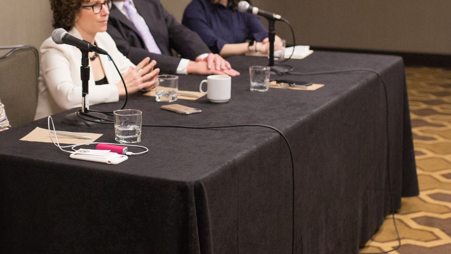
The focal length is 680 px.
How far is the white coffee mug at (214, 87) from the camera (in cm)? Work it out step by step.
Opposite edges: (198, 88), (231, 88)
Physical size ≈ 11.8 cm
Size in pixels = 231 − 198 = 33 px
Distance = focal length × physical size ÷ size in pixels = 680 × 11.8 ÷ 33 = 243.2 cm
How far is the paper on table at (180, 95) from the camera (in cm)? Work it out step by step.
Opposite edges: (146, 92), (203, 96)
Physical size ≈ 22.4 cm
Size in pixels = √((203 − 146)² + (96 − 92)²) = 57 px
Distance = focal length × physical size ÷ size in pixels = 680 × 22.4 ÷ 57 = 267.2 cm
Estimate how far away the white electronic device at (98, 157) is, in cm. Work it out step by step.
Opposite edges: (75, 152), (127, 159)
Physical size ≈ 13.9 cm
Size in pixels = √((127 − 75)² + (159 − 152)²) = 52 px
Distance = focal length × physical size ÷ size in pixels = 680 × 13.9 ÷ 52 = 181.8 cm
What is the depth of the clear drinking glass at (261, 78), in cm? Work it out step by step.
Opposite edges: (259, 65), (259, 91)
Physical size ≈ 10.3 cm
Size in pixels = 91 − 65 = 26 px
Distance = focal length × physical size ÷ size in pixels = 680 × 10.3 ÷ 26 = 269.4 cm
